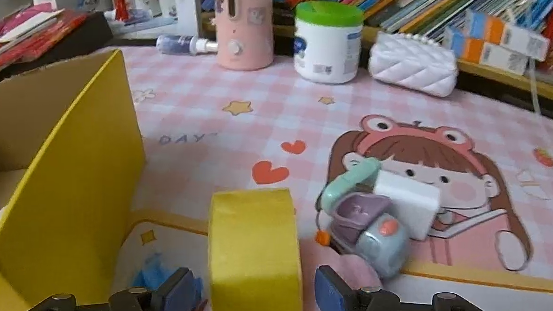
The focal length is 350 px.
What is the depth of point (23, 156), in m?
0.325
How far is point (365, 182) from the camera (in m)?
0.271
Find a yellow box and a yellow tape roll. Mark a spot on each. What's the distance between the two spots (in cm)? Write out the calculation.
Yellow box: at (46, 144), depth ~ 16.0 cm
Yellow tape roll: at (254, 248), depth ~ 16.3 cm
Difference in the image plane ~ 12.2 cm
Depth difference = 16.3 - 16.0 = 0.3 cm
Straight-line distance = sqrt(difference in the image plane**2 + depth difference**2) = sqrt(12.2**2 + 0.3**2) = 12.2 cm
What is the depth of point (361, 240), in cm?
22.2
